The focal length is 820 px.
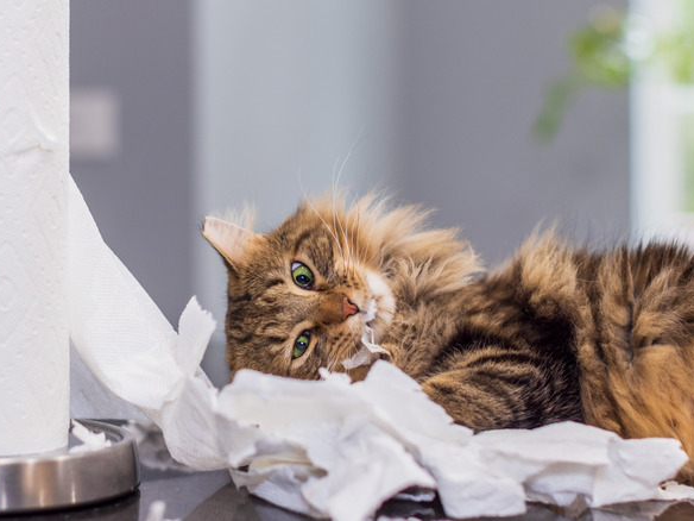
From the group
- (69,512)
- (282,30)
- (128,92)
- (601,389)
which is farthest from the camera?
(282,30)

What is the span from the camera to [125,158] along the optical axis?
2.40 m

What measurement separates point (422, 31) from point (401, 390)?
12.3 feet

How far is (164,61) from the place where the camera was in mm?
2369

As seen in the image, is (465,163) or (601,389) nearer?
(601,389)

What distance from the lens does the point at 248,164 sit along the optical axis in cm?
267

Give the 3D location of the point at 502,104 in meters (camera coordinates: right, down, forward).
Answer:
(0.77, -0.78, 4.11)

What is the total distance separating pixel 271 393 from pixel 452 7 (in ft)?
12.4

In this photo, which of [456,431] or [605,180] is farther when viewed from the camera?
[605,180]

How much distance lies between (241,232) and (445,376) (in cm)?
49

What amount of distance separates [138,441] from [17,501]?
1.11 ft

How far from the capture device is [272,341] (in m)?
1.20

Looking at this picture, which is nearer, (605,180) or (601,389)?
(601,389)

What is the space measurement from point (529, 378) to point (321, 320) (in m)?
0.32

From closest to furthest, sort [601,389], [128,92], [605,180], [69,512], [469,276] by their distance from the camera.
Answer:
[69,512], [601,389], [469,276], [128,92], [605,180]

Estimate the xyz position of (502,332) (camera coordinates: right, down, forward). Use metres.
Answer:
(0.19, 0.09, 1.03)

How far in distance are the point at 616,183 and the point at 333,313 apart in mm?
3202

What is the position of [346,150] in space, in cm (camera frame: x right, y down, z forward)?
(0, -48, 358)

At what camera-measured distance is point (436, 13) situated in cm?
421

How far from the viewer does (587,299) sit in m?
1.06

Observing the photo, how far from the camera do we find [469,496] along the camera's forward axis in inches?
26.9

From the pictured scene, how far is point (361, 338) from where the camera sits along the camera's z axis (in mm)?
1112

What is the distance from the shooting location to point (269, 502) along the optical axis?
724 mm
